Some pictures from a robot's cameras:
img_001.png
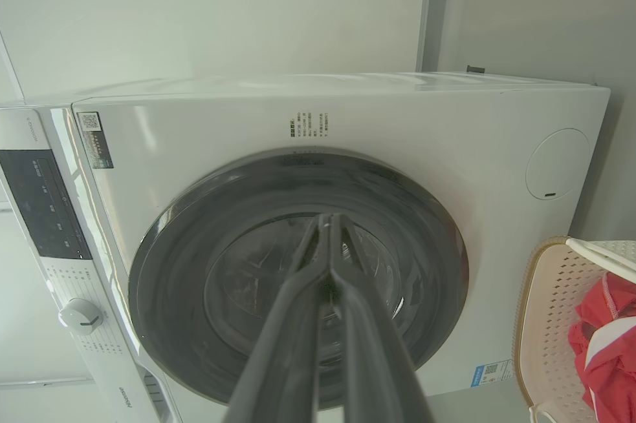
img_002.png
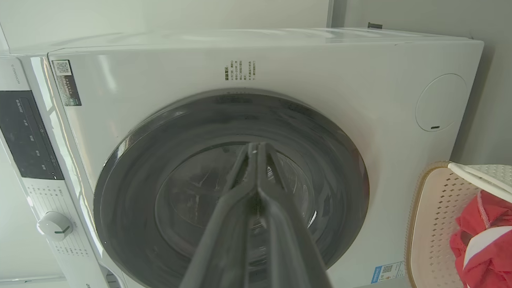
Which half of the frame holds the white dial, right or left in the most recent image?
Left.
